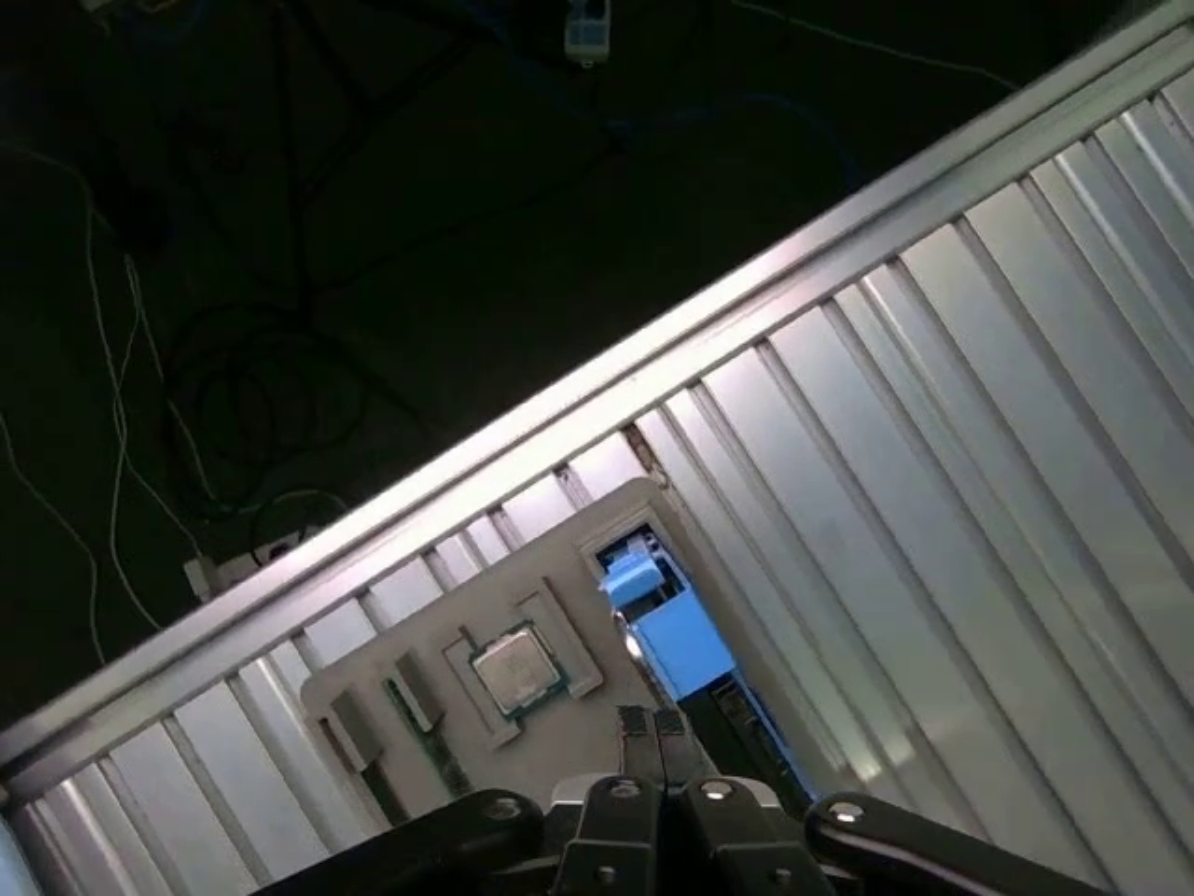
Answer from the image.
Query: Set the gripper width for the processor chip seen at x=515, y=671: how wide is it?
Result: roughly 33 mm
